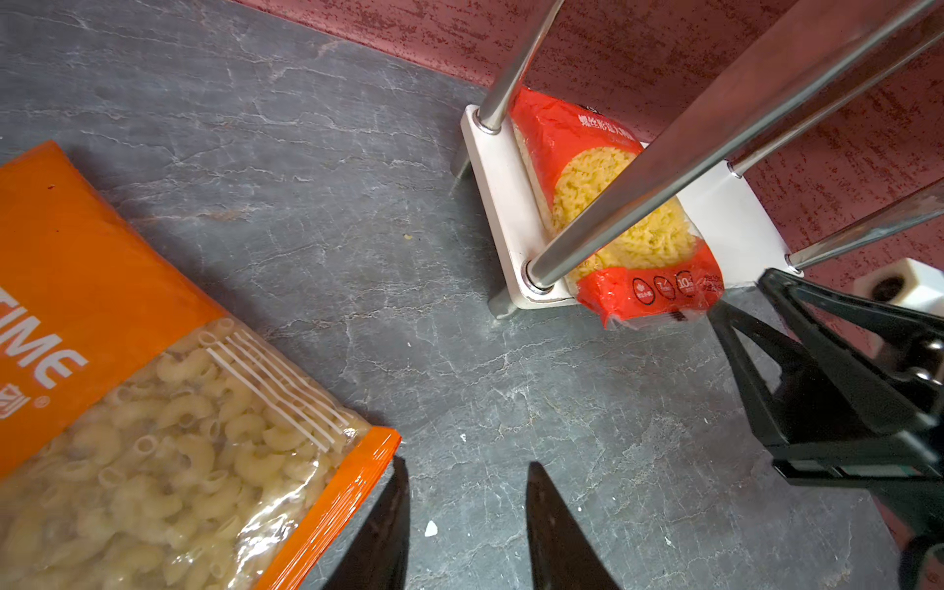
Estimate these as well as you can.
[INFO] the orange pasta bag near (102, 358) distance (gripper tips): 190 mm.
